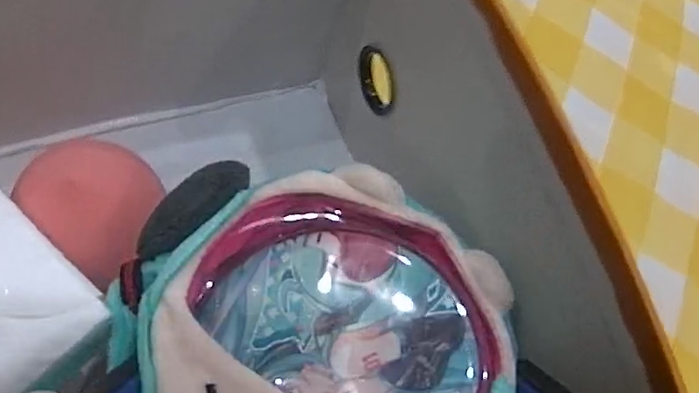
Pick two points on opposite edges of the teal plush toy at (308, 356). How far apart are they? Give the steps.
Real size ≈ 7.5 cm
Edge pixels: (139, 369), (512, 341)
Size in the image = √((512 - 139)² + (369 - 341)²) = 374 px
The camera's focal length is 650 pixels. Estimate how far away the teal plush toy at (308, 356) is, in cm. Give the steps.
Distance from the camera = focal length · real size / size in the image = 650 · 7.5 / 374 = 13.0 cm
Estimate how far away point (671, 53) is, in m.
0.317
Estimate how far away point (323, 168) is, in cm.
24.2
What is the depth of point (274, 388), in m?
0.123
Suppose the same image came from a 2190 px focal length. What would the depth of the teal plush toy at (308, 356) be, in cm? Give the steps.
Distance from the camera = focal length · real size / size in the image = 2190 · 7.5 / 374 = 43.9 cm
